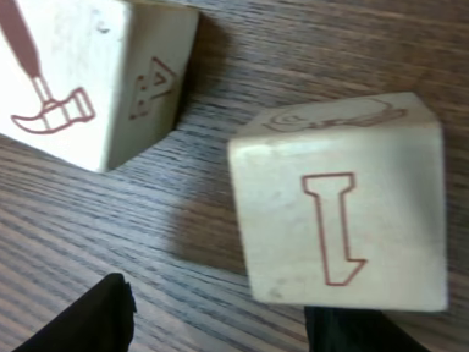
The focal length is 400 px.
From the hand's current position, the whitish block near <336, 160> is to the right.
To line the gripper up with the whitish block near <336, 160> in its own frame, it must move 5 cm up.
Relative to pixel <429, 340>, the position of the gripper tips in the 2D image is higher.
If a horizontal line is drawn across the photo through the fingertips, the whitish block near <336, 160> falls above it.
